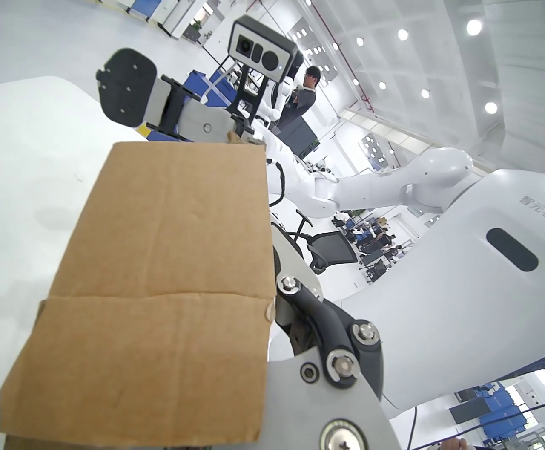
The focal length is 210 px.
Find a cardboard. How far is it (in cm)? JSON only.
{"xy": [146, 346], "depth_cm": 5.2}
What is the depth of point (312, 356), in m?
0.062
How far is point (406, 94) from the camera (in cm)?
508.4
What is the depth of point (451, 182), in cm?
38.1
